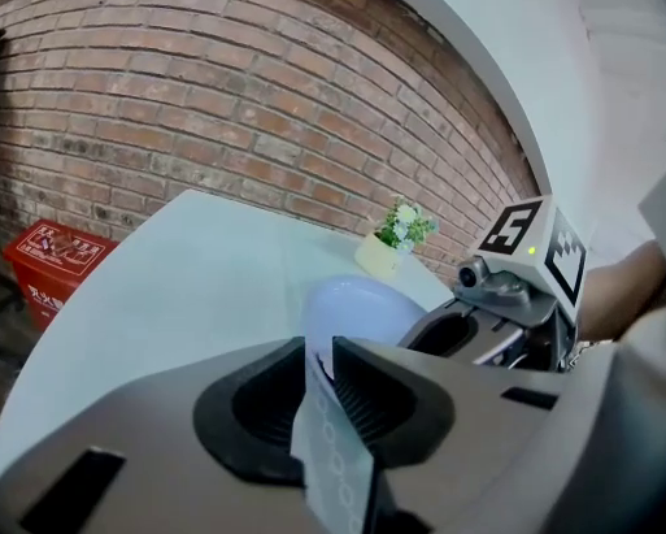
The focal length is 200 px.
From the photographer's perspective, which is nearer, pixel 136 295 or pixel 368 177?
pixel 136 295

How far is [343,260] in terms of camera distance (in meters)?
0.432

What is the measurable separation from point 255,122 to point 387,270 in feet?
1.494

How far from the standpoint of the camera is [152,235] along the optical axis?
213 millimetres

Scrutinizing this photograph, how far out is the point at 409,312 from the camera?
0.331 meters

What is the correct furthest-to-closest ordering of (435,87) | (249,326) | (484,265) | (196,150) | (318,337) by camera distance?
1. (435,87)
2. (196,150)
3. (318,337)
4. (249,326)
5. (484,265)

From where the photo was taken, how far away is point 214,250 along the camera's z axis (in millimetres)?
263

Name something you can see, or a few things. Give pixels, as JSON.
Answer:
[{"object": "thin pale strip", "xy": [338, 470]}]

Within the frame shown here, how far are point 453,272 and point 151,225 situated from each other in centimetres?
120.4

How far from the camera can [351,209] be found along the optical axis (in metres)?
0.570

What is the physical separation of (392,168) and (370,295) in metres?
0.415

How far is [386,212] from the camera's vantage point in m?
0.619

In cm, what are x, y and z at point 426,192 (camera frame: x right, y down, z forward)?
(33.1, -25.2, 62.5)

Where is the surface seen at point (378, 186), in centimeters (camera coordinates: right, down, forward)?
(14.0, -24.0, 55.3)

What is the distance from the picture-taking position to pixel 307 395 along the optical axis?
0.163 meters

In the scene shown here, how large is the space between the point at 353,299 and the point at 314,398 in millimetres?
165

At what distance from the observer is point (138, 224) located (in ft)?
1.248

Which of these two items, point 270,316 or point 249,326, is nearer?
point 249,326
